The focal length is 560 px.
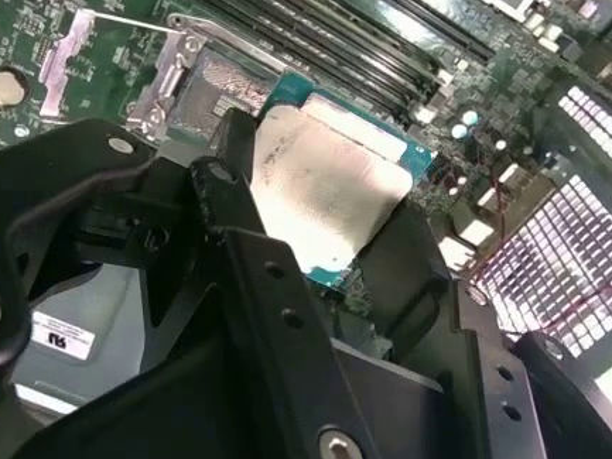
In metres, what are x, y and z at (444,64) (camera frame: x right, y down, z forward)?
(0.073, -0.087, 0.296)

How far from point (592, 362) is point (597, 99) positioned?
0.13 m

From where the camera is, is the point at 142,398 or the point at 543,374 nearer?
the point at 142,398

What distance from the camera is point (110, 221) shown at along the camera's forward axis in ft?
0.34

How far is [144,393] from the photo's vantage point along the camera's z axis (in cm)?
6.9

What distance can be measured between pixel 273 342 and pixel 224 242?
0.076 ft

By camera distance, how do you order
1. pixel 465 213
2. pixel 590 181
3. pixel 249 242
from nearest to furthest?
1. pixel 249 242
2. pixel 590 181
3. pixel 465 213

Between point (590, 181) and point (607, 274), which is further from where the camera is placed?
point (590, 181)

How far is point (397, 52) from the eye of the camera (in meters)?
0.29

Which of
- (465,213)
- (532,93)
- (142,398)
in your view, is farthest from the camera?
(465,213)

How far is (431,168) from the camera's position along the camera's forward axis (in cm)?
33.0

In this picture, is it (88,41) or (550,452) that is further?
(88,41)

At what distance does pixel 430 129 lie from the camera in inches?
12.49

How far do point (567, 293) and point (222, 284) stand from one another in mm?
215

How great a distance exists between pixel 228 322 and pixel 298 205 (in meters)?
0.07

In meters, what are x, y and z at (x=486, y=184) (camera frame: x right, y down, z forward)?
(0.104, -0.026, 0.326)

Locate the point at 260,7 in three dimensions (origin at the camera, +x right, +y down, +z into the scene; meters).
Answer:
(-0.023, -0.112, 0.276)

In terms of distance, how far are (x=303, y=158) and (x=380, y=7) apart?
0.551ft

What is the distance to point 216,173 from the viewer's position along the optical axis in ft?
0.37

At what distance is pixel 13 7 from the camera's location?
0.28 m

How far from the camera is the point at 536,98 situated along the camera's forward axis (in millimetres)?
307

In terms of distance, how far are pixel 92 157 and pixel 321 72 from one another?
8.41 inches

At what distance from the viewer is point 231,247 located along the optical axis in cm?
9.0
